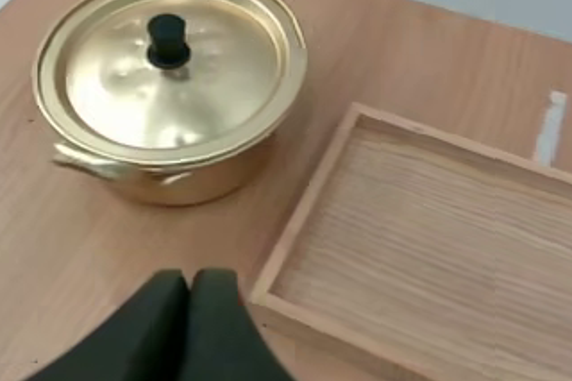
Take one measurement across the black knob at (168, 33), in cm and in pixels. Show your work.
Physical size ≈ 3.4 cm
Opposite edges: (168, 13), (168, 70)
Apparent size = 70 − 13 = 57 px
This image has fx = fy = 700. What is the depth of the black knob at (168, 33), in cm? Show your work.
Depth = focal length × physical size ÷ apparent size = 700 × 3.4 ÷ 57 = 41.8 cm
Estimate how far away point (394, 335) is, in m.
0.377
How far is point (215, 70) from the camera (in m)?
0.423
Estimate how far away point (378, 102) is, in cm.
49.9
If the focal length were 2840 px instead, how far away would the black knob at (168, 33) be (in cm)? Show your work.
Depth = focal length × physical size ÷ apparent size = 2840 × 3.4 ÷ 57 = 169.4 cm
